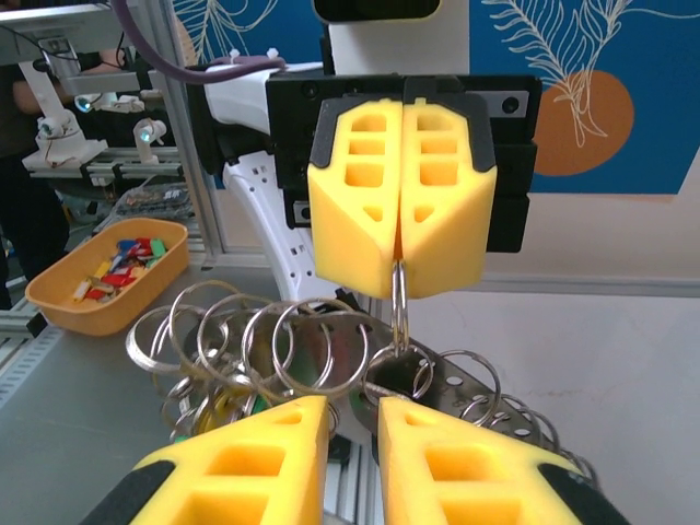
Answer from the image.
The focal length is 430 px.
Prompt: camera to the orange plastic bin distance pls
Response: Around 67.1 cm

